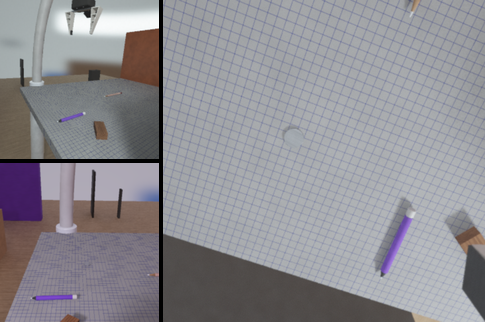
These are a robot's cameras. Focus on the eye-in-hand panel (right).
How far forward, along the gripper's axis, is the pen at pixel 397,241 from the tips of the jaws in cm?
=> 29.6cm from the fingertips.
How far forward, along the gripper's axis, is the coin from the tips of the jaws in cm?
=> 29.7cm from the fingertips.
Do we move right or left to line up with the coin?
=> Left, judging by the image.
Relative to the hand, does the pen at pixel 397,241 fall on the left or right?
=> Hmm, right.
